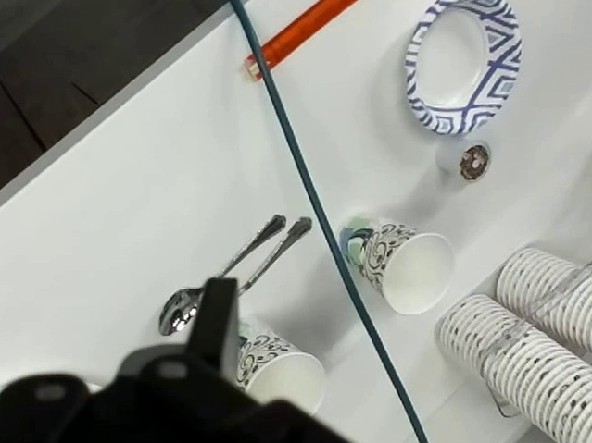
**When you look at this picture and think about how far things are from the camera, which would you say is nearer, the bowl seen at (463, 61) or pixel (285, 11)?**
That would be pixel (285, 11).

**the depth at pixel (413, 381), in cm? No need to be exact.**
Roughly 88 cm from the viewpoint.

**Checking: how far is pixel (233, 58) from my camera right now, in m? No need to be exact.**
Approximately 0.62 m.

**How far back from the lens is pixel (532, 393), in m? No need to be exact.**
Roughly 0.74 m from the viewpoint.

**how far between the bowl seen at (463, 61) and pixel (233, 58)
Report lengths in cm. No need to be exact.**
I'd say 26 cm.

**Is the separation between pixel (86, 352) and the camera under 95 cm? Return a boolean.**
true

